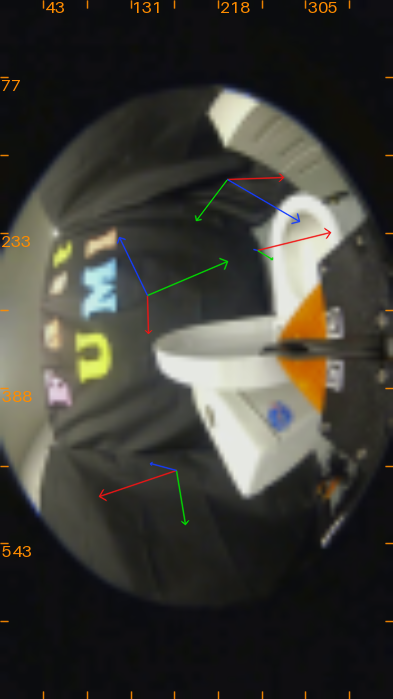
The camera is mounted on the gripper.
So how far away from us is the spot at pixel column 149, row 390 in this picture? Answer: The camera is 0.993 metres from the spot at pixel column 149, row 390.
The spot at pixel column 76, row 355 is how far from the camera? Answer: Looks like 0.920 metres.
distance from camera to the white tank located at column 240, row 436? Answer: The white tank located at column 240, row 436 sits about 0.207 metres away.
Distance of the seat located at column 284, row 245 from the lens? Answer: It's about 0.419 metres away.
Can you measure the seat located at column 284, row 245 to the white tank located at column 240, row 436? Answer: About 0.537 metres.
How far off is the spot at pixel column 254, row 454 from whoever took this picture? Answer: 0.170 metres or so.
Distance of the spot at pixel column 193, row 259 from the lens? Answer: It's about 1.066 metres away.
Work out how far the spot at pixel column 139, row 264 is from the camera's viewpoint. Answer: Roughly 0.993 metres from the viewpoint.
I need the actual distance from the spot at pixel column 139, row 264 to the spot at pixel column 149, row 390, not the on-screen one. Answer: About 0.798 metres, straight-line.
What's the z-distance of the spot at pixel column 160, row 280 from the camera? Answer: It's about 1.022 metres away.
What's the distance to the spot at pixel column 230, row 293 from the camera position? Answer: It's about 1.125 metres away.
